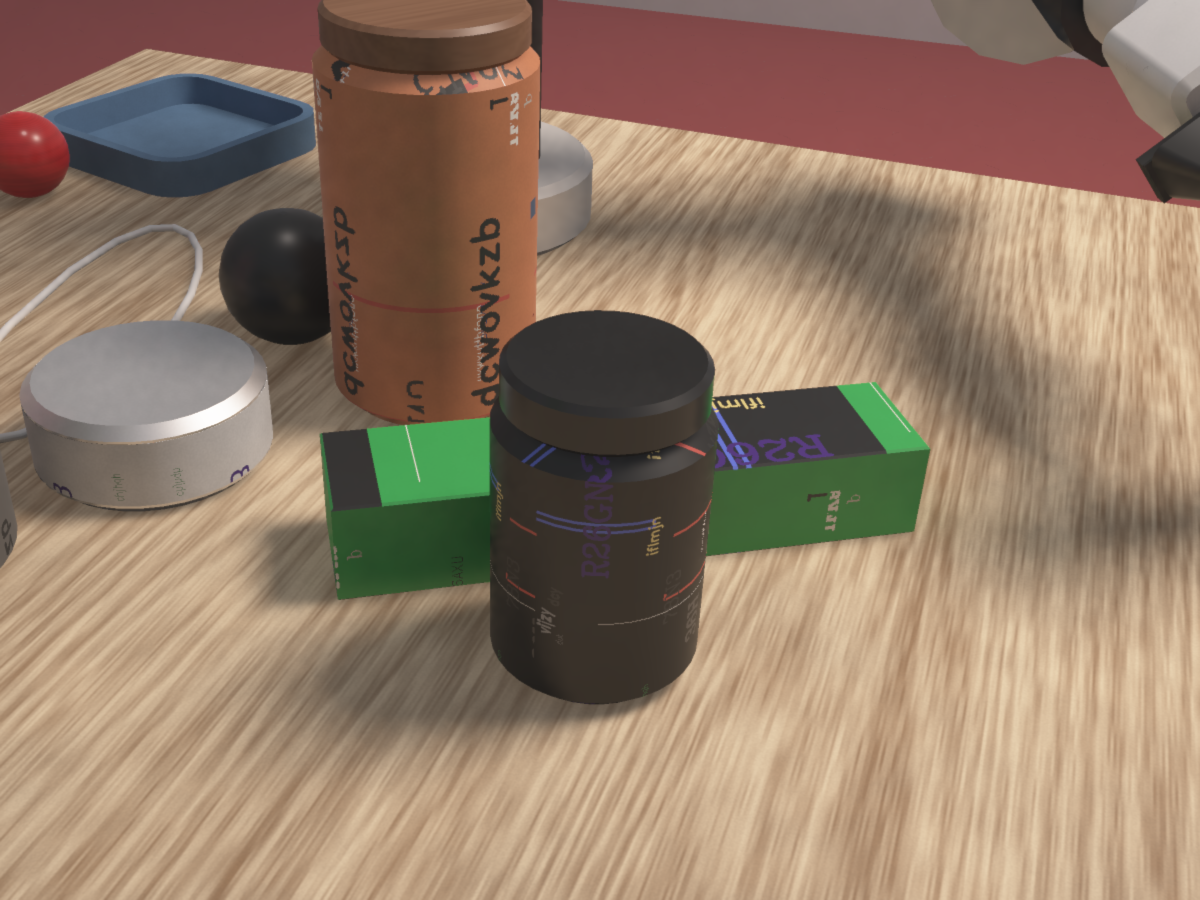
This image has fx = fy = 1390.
The distance between the lens and the ball seen at (31,155) is 0.685 m.
In the real scene, the ball seen at (31,155) and the can seen at (147,415) are separated by 0.281 m, point to point.
Along the camera's viewing axis, the jar seen at (427,198) is 0.482 m out.
Between the can seen at (147,415) and the point at (1140,891), the one that lies farther from the camera is the can seen at (147,415).
The point at (1189,64) sits 0.498 m from the camera.
The camera is separated from the point at (422,33) by 0.456 m.
